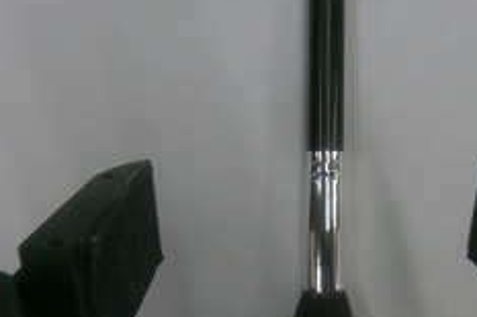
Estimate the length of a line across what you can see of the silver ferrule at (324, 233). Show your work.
Real span ≈ 4.7 cm
Edges: (324, 152), (324, 291)
Span in pixels = 291 − 152 = 139 px
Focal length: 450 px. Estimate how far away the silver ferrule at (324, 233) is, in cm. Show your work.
Depth = focal length × real span / span in pixels = 450 × 4.7 / 139 = 15.2 cm
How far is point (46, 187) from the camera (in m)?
0.161
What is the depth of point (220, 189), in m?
0.157
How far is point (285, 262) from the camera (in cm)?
15.7
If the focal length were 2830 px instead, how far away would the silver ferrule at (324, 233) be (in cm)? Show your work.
Depth = focal length × real span / span in pixels = 2830 × 4.7 / 139 = 95.7 cm
